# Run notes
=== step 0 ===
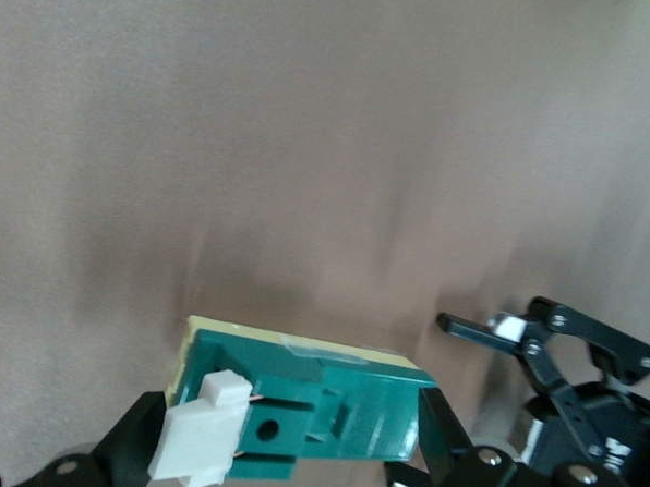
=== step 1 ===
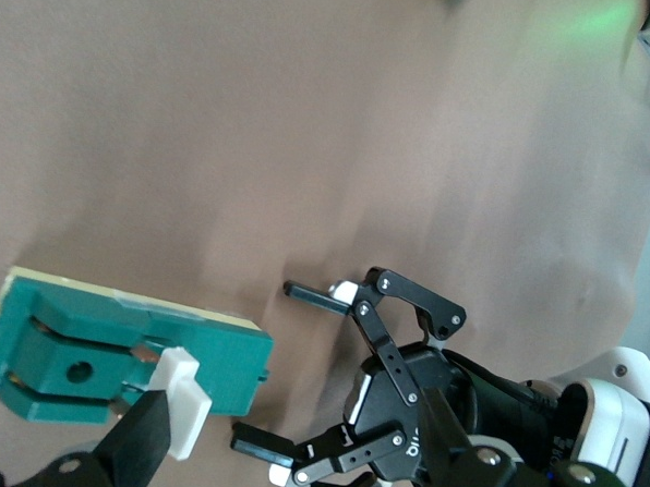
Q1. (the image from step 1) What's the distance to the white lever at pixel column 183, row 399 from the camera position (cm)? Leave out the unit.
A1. 14.8

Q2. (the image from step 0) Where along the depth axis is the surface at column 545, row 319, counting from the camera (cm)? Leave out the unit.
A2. 21.5

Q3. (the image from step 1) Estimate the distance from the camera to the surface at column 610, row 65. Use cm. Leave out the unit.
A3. 42.3

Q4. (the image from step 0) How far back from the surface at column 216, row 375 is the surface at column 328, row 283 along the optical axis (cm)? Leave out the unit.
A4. 6.3

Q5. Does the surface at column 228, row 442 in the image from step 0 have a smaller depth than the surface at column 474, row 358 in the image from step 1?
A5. Yes

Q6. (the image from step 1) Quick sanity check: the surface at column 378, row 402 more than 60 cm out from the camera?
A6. No

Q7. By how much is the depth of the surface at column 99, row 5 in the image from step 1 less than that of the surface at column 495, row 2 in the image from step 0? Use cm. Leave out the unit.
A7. 3.6

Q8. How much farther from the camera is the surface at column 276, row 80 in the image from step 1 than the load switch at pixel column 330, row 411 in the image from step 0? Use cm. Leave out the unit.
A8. 4.6

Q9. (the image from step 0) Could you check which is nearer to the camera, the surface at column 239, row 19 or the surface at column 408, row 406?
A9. surface at column 239, row 19

